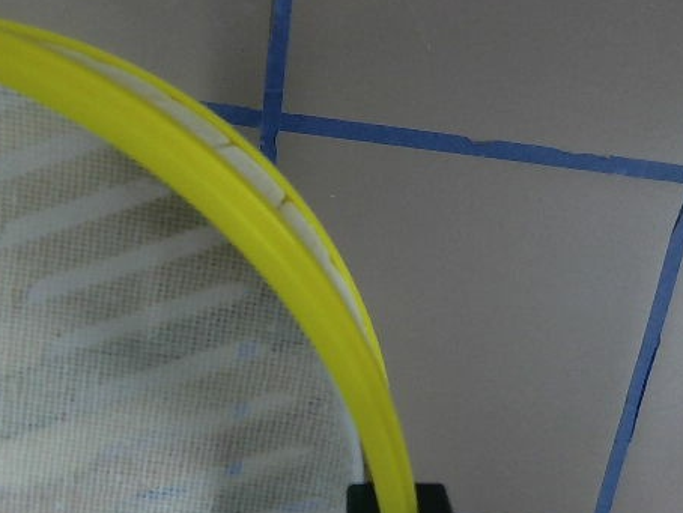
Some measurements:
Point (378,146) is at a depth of 37.9 centimetres.
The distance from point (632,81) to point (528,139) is 6.2 centimetres.
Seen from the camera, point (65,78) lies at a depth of 11.6 centimetres.
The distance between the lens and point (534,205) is 38.9 centimetres.
